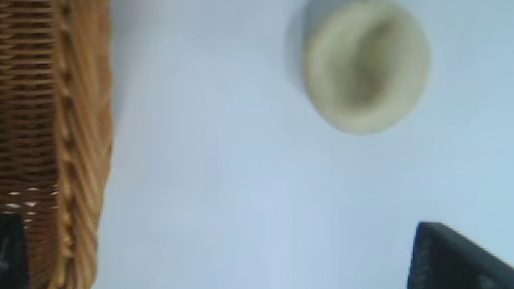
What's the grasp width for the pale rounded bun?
Approx. 0.059m.
